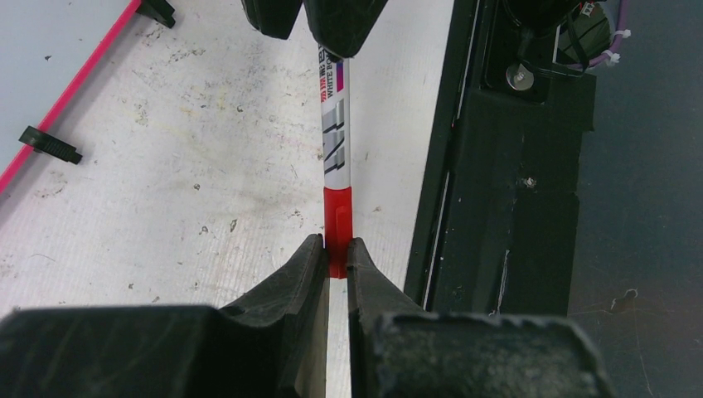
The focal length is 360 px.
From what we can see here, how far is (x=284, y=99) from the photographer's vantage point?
32.4cm

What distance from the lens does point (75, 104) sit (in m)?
0.295

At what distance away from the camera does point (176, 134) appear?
30.5cm

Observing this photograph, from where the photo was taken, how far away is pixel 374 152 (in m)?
0.330

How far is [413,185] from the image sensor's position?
33.2 centimetres

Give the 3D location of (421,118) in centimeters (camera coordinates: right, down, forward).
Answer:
(6.9, -8.0, 34.2)

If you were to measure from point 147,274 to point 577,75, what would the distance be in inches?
17.78

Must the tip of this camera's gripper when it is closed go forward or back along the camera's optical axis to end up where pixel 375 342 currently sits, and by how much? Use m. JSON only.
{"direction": "back", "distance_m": 0.117}

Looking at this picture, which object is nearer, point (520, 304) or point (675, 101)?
point (520, 304)

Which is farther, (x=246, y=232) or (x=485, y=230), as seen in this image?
(x=485, y=230)

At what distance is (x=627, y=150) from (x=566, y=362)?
438 mm

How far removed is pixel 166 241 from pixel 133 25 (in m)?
0.193

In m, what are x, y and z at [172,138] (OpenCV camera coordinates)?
(-0.151, -0.055, 0.304)

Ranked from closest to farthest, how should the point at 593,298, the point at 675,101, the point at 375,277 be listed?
the point at 375,277 < the point at 593,298 < the point at 675,101

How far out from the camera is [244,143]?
31.3cm

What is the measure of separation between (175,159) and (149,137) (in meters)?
0.029

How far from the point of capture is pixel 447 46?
358mm

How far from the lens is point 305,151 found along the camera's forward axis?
32.1cm

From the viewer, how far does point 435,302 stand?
12.62 inches

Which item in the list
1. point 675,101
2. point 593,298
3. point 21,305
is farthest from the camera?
point 675,101

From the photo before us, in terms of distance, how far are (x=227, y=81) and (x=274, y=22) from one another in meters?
0.225

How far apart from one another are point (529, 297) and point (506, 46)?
248mm

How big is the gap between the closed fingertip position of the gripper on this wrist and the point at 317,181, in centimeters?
17.5

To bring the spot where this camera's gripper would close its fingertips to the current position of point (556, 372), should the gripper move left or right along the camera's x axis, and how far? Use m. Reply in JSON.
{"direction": "right", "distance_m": 0.023}

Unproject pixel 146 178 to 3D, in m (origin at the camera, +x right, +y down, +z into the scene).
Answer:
(-0.169, -0.021, 0.297)

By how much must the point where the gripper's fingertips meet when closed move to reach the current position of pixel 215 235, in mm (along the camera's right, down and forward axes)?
(-107, 10, 150)
